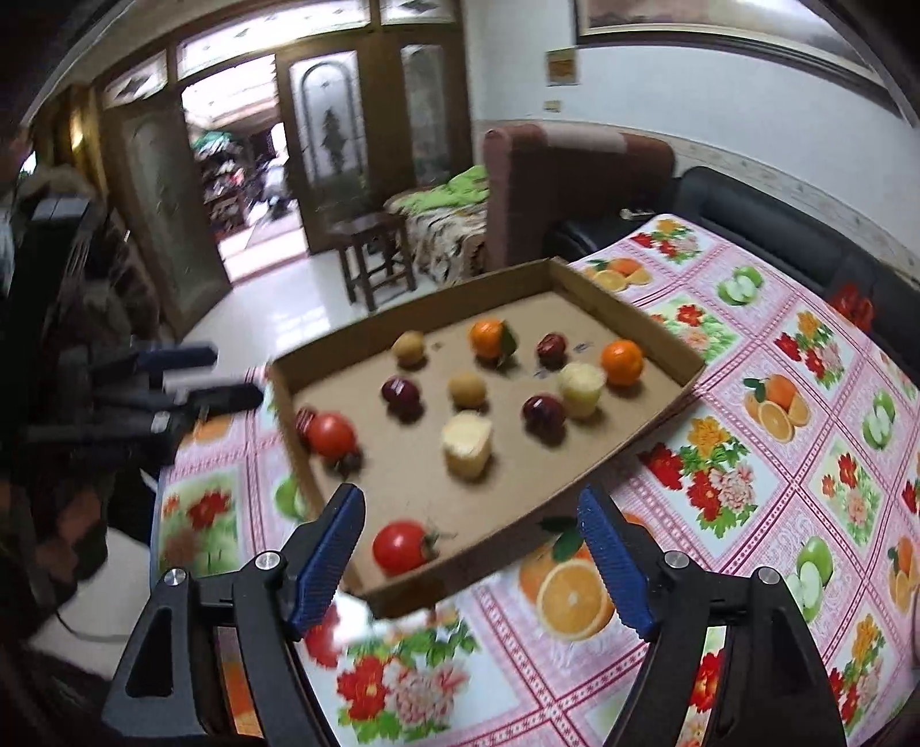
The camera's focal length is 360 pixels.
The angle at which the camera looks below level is 44 degrees.
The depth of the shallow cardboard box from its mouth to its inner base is 30 mm.
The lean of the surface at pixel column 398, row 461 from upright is 88 degrees.
